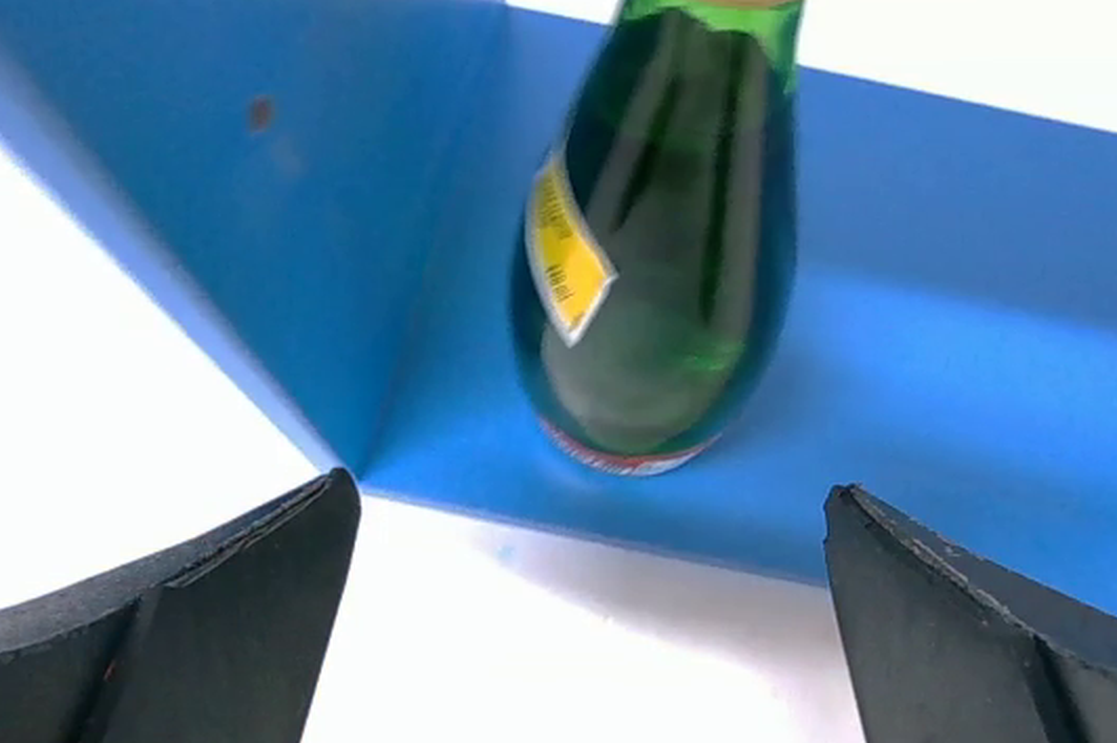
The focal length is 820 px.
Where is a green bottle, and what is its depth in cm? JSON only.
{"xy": [664, 250], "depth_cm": 16.5}
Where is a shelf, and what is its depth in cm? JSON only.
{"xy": [1002, 376], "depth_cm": 28.5}
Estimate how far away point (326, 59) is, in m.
0.165
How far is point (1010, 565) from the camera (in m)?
0.261
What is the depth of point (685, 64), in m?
0.134
